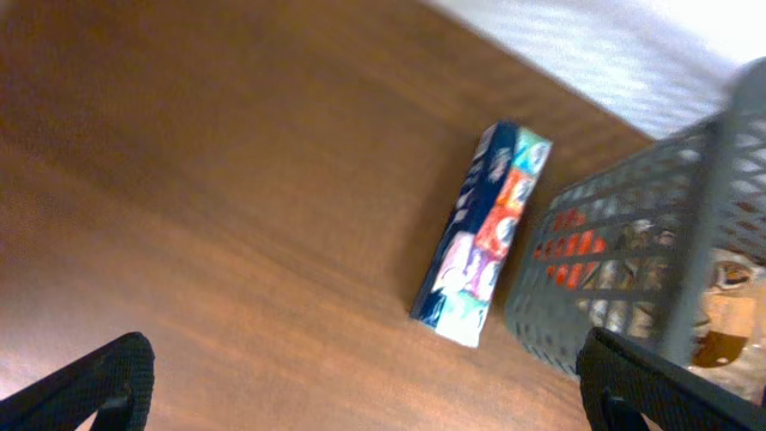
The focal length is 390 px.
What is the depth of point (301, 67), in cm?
48.3
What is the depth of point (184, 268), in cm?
42.2
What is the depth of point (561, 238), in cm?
43.6
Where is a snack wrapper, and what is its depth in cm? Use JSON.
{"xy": [453, 299], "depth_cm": 42.4}
